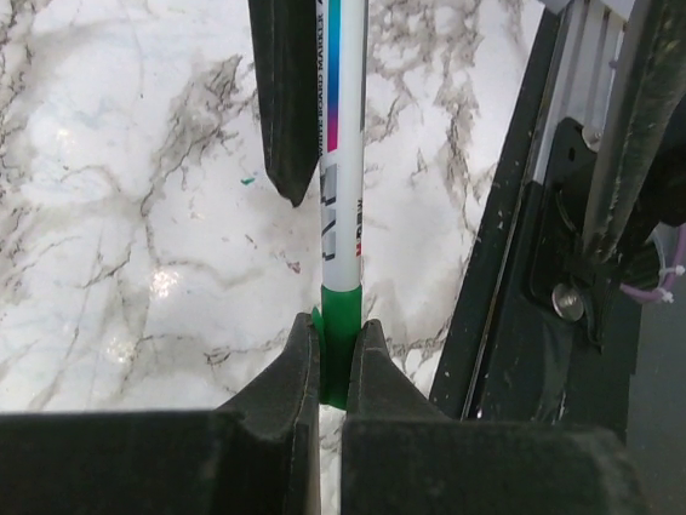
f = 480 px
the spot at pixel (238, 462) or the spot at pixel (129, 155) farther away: The spot at pixel (129, 155)
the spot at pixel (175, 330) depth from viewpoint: 247 mm
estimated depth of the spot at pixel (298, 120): 114 mm
